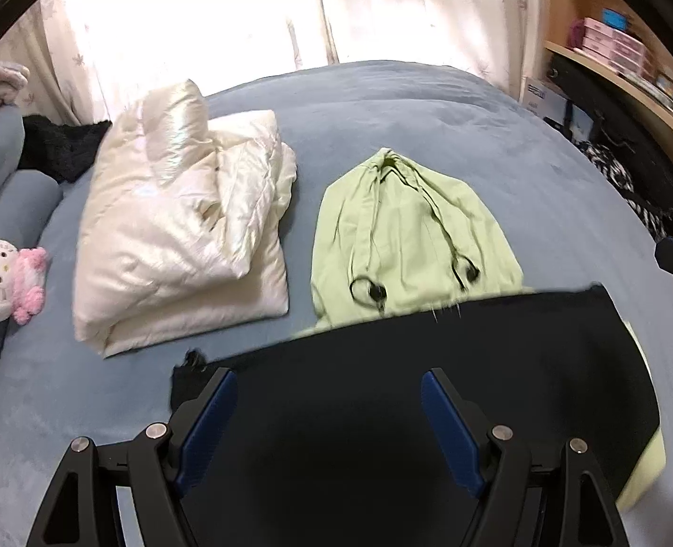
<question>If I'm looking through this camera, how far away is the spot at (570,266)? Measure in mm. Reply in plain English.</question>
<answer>The range from the camera to the spot at (570,266) is 369 mm.</answer>
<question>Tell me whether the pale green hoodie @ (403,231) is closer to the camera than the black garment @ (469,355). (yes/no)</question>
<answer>no</answer>
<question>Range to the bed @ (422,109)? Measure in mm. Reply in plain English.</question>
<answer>Measured from the camera, the bed @ (422,109) is 649 mm away.</answer>
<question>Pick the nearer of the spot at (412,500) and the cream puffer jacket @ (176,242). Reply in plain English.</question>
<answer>Between the cream puffer jacket @ (176,242) and the spot at (412,500), the nearer to the camera turns out to be the spot at (412,500).</answer>
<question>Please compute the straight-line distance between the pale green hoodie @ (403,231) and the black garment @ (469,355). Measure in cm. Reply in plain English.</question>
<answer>A string stretched from the pale green hoodie @ (403,231) to the black garment @ (469,355) would measure 16.4 cm.</answer>
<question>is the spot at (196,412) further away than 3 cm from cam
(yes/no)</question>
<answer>yes</answer>
